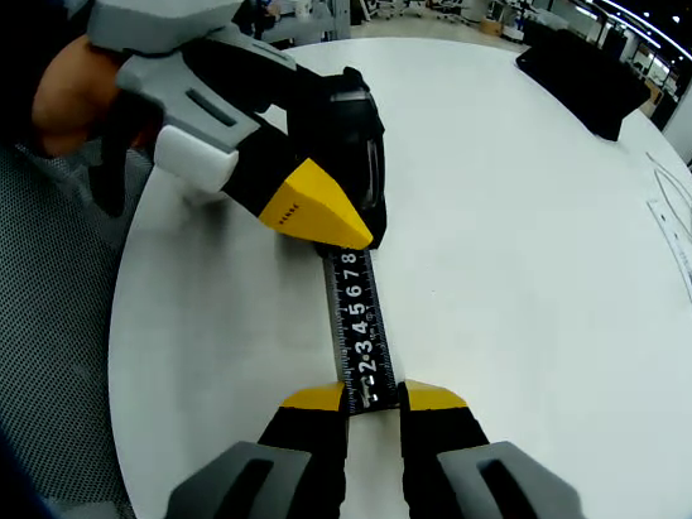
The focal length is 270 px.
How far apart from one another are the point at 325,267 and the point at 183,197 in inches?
5.90

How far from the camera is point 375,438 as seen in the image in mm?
113

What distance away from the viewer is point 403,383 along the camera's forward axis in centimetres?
10.3

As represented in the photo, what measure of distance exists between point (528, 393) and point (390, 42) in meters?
0.524

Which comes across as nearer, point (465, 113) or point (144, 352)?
point (144, 352)

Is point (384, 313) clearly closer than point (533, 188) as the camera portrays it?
Yes

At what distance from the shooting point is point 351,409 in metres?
0.109

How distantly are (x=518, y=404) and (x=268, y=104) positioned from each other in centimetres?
23.7

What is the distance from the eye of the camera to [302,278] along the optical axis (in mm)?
157

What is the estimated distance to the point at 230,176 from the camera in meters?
0.092

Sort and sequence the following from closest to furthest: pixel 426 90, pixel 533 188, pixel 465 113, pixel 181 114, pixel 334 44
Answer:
pixel 181 114 → pixel 533 188 → pixel 465 113 → pixel 426 90 → pixel 334 44

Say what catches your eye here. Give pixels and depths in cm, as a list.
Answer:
- case (352,137): 10.5 cm

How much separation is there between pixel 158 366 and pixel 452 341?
0.603 ft

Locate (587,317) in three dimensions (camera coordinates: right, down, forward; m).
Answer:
(0.166, 0.041, 0.126)

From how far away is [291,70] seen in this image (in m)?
0.132

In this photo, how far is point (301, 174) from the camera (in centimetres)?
9.8

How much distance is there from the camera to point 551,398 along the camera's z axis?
108 millimetres

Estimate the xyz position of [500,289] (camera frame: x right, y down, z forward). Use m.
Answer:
(0.094, 0.019, 0.143)
